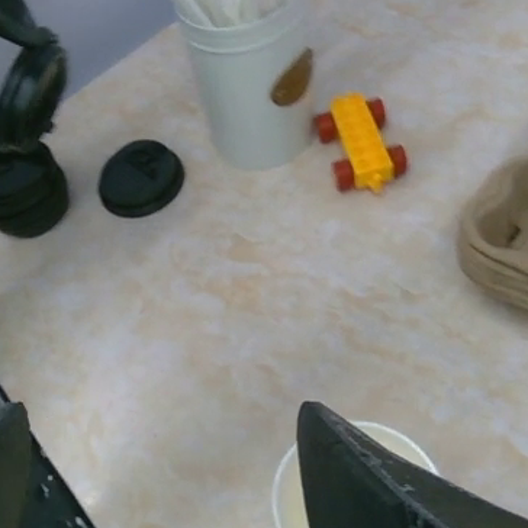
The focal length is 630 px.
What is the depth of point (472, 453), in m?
0.431
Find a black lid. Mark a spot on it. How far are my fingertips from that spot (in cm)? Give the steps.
Where the fingertips would meet: pixel (163, 416), depth: about 14.9 cm
Black lid: pixel (142, 171), depth: about 62.1 cm
Forward = object depth - fingertip depth = 62.1 - 14.9 = 47.2 cm
Right of the fingertips: about -3.3 cm
Down from the fingertips: about -17.6 cm
Total distance = sqrt(forward^2 + right^2 + down^2) = sqrt(47.2^2 + (-3.3)^2 + (-17.6)^2) = 50.5 cm
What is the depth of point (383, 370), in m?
0.476
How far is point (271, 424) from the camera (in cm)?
47.7
